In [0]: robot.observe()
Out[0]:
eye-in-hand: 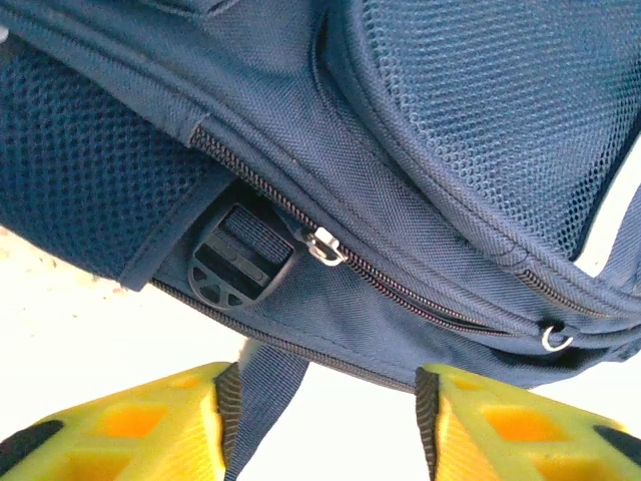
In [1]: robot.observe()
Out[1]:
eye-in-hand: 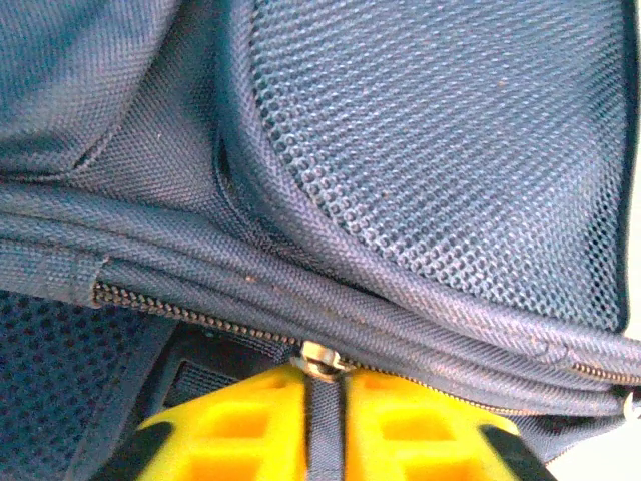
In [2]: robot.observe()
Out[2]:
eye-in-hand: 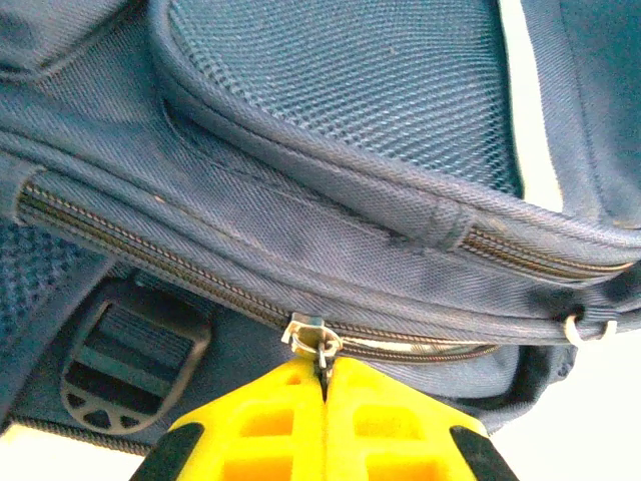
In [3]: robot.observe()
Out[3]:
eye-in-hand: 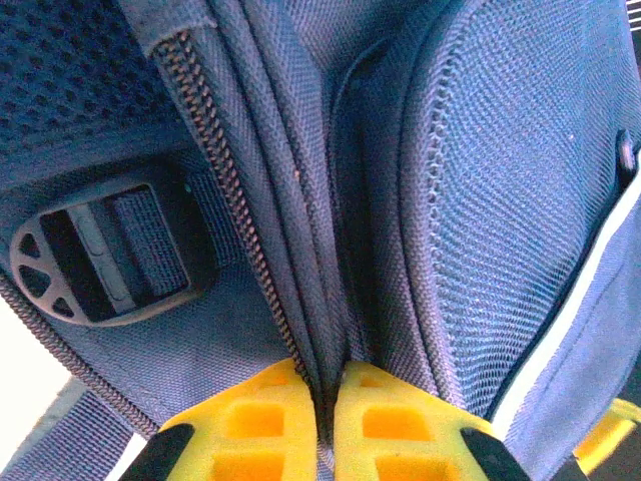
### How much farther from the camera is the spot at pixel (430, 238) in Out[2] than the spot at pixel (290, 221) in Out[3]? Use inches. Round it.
1 inch.

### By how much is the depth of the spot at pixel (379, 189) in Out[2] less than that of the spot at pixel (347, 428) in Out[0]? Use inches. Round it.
4 inches.

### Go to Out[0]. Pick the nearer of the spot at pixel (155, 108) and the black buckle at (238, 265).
The spot at pixel (155, 108).

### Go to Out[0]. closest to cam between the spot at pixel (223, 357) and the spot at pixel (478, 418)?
The spot at pixel (478, 418).

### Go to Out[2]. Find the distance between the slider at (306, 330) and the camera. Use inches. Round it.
4 inches.

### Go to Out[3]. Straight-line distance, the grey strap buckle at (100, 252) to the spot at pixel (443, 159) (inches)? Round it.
3 inches.

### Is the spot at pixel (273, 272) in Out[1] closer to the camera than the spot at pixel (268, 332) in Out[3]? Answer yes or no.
Yes.

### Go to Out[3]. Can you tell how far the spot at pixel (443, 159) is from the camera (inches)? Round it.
3 inches.

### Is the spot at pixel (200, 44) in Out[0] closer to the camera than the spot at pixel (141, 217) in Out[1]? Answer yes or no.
No.

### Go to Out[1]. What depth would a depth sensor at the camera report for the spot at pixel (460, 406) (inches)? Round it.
3 inches.

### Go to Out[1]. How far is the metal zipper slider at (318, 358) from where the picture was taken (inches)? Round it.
3 inches.

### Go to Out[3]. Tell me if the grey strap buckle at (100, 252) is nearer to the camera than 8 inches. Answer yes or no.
Yes.

